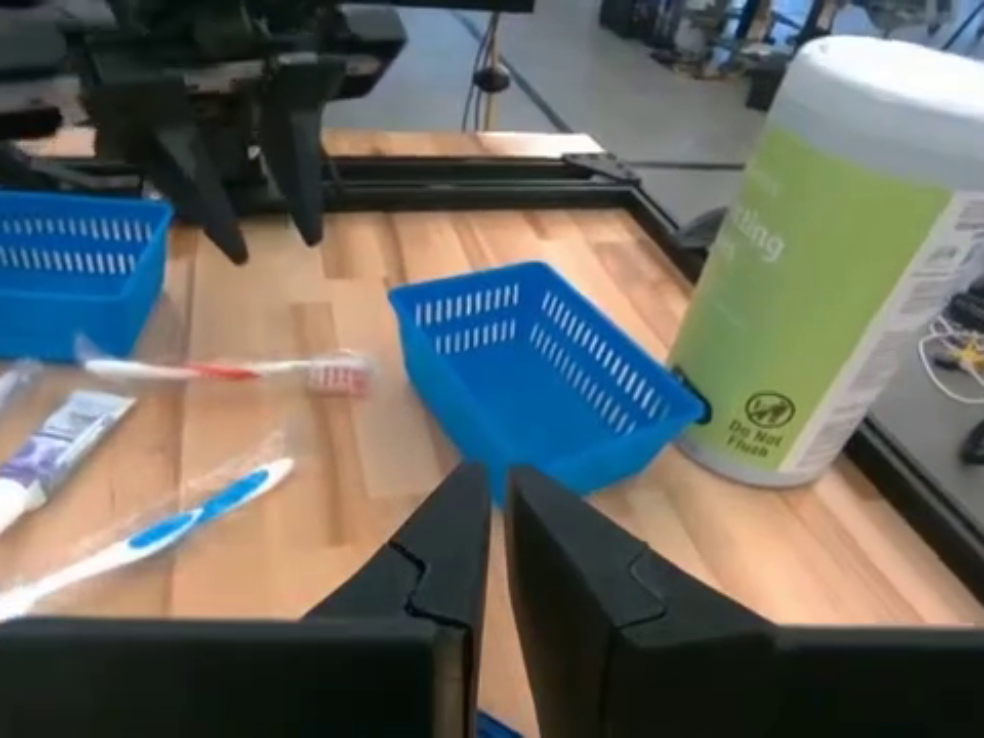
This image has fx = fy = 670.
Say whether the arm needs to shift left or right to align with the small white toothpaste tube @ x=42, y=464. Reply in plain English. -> To line up with the small white toothpaste tube @ x=42, y=464, the gripper must shift left.
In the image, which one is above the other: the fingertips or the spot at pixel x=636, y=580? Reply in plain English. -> In the image, the fingertips are above the spot at pixel x=636, y=580.
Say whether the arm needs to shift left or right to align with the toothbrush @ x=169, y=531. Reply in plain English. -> To line up with the toothbrush @ x=169, y=531, the gripper must shift left.
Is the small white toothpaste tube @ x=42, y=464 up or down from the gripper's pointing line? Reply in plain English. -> In gripper coordinates, pointing straight at the small white toothpaste tube @ x=42, y=464 requires the gripper to move down.
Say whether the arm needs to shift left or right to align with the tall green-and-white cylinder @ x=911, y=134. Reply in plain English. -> To line up with the tall green-and-white cylinder @ x=911, y=134, the gripper must shift right.
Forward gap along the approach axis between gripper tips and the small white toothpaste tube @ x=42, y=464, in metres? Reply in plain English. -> Measured along the approach axis, the fingertips are short of the small white toothpaste tube @ x=42, y=464 by 0.183 metres.
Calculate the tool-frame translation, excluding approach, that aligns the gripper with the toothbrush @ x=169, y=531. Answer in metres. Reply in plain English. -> To center the toothbrush @ x=169, y=531 on the tool axis, the gripper moves 0.137 metres to the left and 0.119 metres down.
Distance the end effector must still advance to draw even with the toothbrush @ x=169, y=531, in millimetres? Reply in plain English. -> The approach-axis offset between the TCP and the toothbrush @ x=169, y=531 is 163 millimetres.
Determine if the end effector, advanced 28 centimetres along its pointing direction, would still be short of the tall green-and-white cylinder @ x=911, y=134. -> no
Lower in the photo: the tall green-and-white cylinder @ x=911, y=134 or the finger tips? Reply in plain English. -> In the photo, the finger tips appear lower than the tall green-and-white cylinder @ x=911, y=134.
